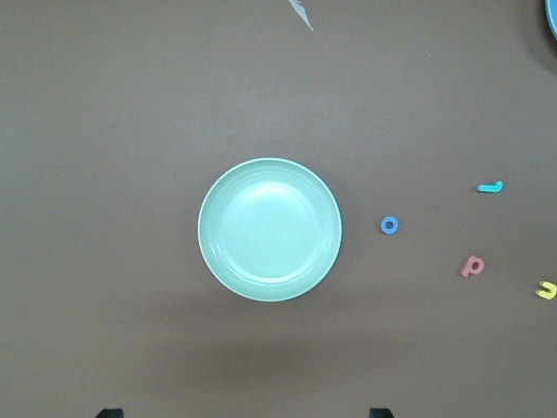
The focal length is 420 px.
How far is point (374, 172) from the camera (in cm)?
57.9
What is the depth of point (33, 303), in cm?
60.8
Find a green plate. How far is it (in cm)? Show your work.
Position in the image: (268, 214)
Endpoints: (198, 229), (341, 229)
Size in the image = 341 − 198 = 143 px
Real size ≈ 19.6 cm
Distance from the camera = focal length × real size / size in the image = 420 × 19.6 / 143 = 57.6 cm
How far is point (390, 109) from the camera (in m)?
0.565
